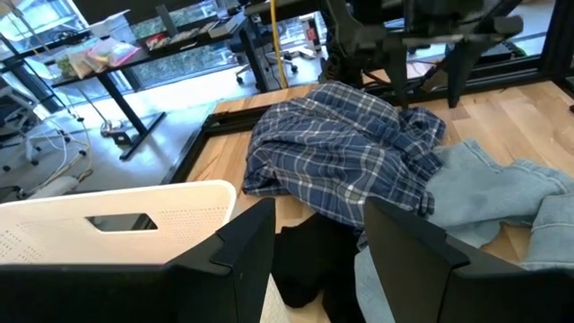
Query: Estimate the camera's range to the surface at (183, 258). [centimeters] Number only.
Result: 6
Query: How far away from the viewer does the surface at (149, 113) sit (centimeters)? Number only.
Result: 342
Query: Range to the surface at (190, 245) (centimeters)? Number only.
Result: 28
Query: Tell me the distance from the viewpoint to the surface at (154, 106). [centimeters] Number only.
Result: 356
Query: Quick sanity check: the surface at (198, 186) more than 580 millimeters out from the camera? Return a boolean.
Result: False
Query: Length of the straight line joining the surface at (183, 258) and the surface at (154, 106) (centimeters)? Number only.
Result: 393
